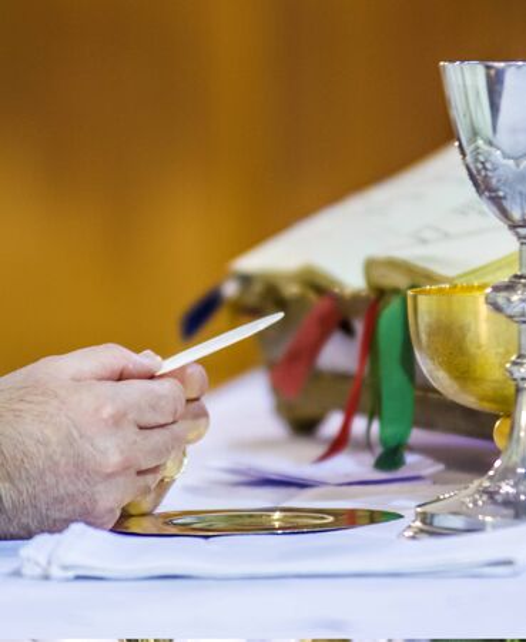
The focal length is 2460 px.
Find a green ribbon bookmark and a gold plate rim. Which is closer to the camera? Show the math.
Green ribbon bookmark: pixel (394, 383), depth ~ 175.4 cm
Gold plate rim: pixel (181, 530), depth ~ 149.3 cm
Compare the depths: 149.3 < 175.4
Closer to the camera: gold plate rim
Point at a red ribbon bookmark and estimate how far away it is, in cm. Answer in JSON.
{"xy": [355, 384], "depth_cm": 181.8}
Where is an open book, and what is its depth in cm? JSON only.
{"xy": [394, 236], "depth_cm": 194.2}
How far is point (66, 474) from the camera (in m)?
1.453
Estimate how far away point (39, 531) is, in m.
1.474
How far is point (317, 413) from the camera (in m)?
2.139
